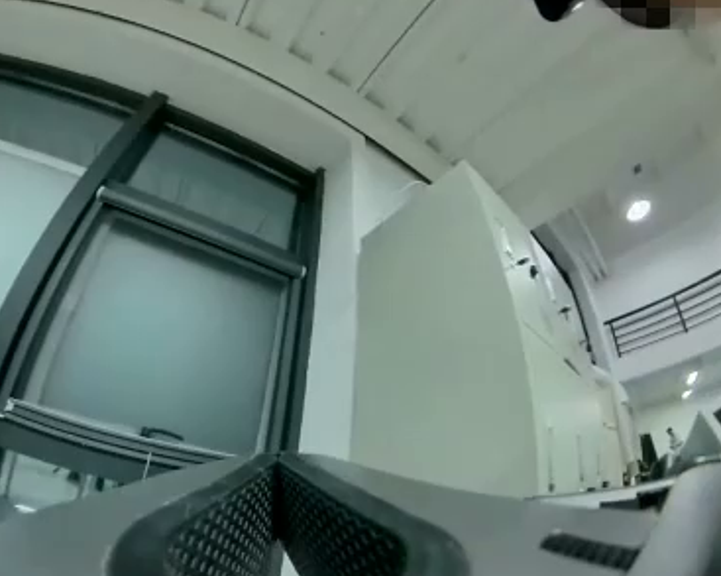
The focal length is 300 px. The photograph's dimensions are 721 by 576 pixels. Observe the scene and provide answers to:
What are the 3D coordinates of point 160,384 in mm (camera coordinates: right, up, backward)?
(-606, -299, -742)

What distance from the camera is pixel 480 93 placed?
5.317 feet

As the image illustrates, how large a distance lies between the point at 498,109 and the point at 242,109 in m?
1.479

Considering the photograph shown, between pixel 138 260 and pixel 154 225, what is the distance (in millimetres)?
149

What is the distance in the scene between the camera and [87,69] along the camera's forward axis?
0.896 meters

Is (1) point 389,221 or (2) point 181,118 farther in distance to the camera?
(2) point 181,118

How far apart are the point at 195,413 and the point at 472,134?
2.146 meters

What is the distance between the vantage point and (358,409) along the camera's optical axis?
69.8 centimetres

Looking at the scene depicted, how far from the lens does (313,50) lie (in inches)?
53.75

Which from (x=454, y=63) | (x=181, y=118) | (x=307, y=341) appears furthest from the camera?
(x=454, y=63)

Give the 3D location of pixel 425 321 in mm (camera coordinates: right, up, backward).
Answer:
(142, -71, -662)

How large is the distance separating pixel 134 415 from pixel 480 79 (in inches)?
88.66

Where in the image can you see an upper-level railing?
[714, 301]

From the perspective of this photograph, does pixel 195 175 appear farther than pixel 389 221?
Yes

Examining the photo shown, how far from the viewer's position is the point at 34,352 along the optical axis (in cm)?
49.0

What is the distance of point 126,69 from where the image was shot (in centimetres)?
97.5

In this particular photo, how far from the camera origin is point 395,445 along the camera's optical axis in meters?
0.573

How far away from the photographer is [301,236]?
1.434 metres
